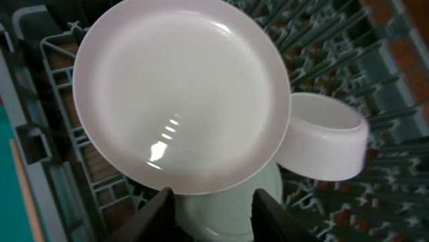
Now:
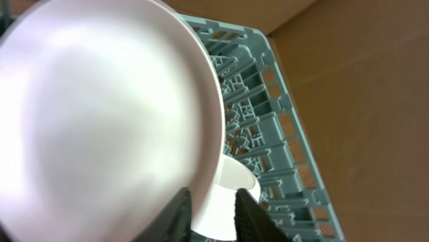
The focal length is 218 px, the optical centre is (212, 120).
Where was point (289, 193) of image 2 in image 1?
[408, 139]
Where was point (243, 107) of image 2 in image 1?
[337, 45]
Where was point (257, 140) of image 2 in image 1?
[357, 80]
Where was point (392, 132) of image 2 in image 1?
out of view
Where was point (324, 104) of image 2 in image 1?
out of view
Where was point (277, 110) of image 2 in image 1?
[387, 38]
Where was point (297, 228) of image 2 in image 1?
[421, 178]
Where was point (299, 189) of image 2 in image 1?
[424, 133]
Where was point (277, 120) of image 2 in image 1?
[386, 52]
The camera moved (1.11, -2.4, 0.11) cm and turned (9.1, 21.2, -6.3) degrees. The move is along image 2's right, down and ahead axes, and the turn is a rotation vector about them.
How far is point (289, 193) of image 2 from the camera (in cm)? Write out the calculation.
Same point in image 1: (408, 139)
Lens distortion: small
With the camera's turn undone = (408, 139) rotated by (-9.1, -21.2, 6.3) degrees = (294, 181)
Disparity in y = 181 - 193 = -12 px
Pixels from centre = 181 - 120 = 61 px
Depth = (focal length × move down - pixels from centre × move ahead) / disparity = (218 × (-2.4) - 61 × 0.11) / (-12) = (-523.2 - 6.71) / (-12) = -529.91 / (-12) = 44.2 cm
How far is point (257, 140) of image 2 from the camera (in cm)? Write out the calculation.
Same point in image 1: (357, 80)
Lens distortion: small
With the camera's turn undone = (357, 80) rotated by (-9.1, -21.2, 6.3) degrees = (260, 128)
Disparity in y = 128 - 140 = -12 px
Pixels from centre = 128 - 120 = 8 px
Depth = (focal length × move down - pixels from centre × move ahead) / disparity = (218 × (-2.4) - 8 × 0.11) / (-12) = (-523.2 - 0.88) / (-12) = -524.08 / (-12) = 43.7 cm
